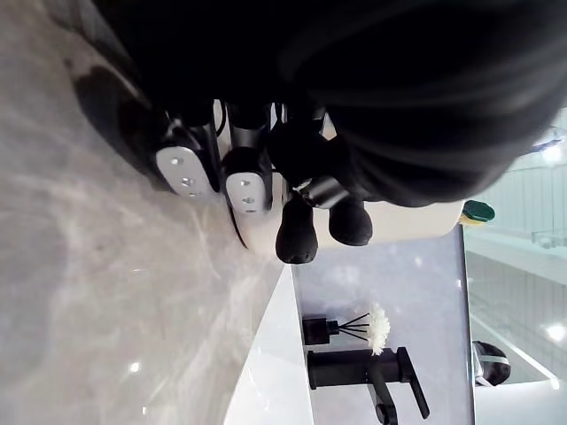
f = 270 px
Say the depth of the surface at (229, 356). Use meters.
The depth is 0.103m.

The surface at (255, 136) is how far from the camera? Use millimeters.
Depth: 83mm.

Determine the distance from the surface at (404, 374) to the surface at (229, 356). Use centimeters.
Best guess: 40.8cm.

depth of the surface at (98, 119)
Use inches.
Depth: 2.0in.

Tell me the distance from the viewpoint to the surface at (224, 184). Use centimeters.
Around 8.9cm.

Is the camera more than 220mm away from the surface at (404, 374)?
yes

